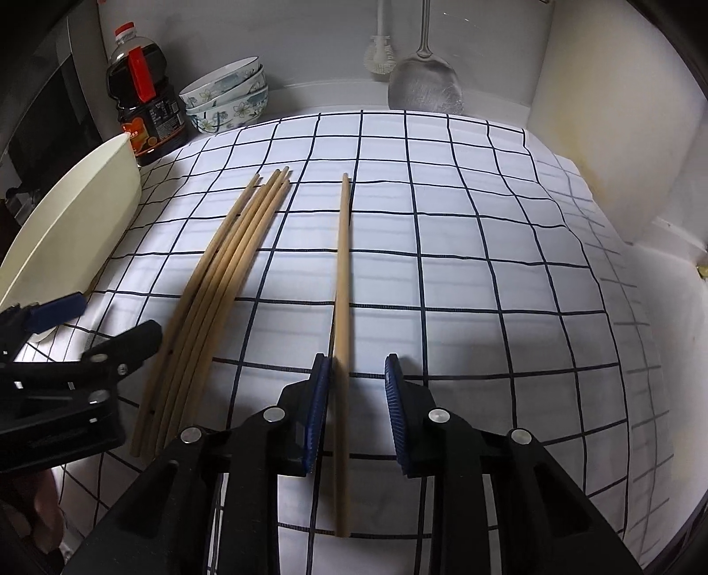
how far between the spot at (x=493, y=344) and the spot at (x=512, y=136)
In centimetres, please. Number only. 25
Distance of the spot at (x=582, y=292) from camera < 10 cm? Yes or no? No
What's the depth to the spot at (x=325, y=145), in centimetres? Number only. 24
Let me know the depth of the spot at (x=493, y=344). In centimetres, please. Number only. 13
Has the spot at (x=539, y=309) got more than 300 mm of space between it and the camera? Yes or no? No
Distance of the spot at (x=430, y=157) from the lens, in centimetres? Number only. 23
